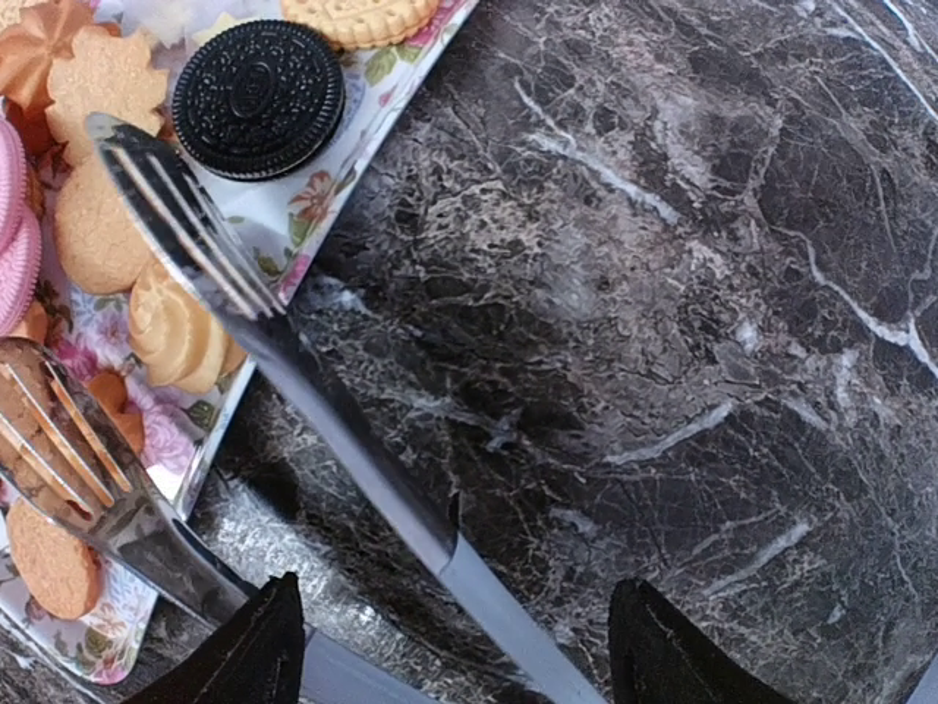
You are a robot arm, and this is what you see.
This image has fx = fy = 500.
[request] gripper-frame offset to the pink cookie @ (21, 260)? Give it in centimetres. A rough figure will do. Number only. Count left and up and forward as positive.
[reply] (+12, +7, +4)
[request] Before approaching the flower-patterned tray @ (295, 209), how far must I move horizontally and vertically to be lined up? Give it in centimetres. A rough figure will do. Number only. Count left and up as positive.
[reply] (+4, +7)
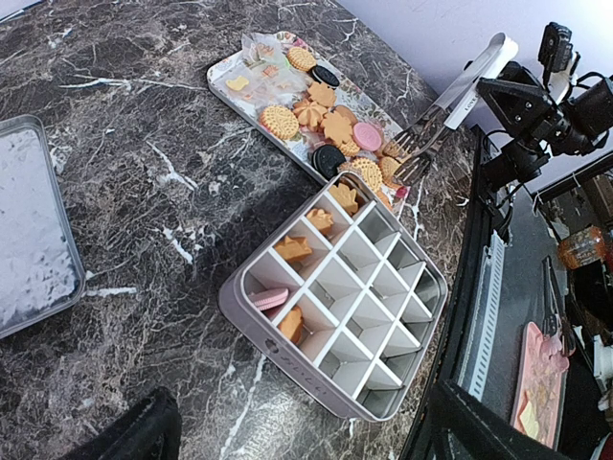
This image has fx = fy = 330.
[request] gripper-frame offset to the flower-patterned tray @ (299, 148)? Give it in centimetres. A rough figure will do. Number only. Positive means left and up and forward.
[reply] (+0, +2, +32)
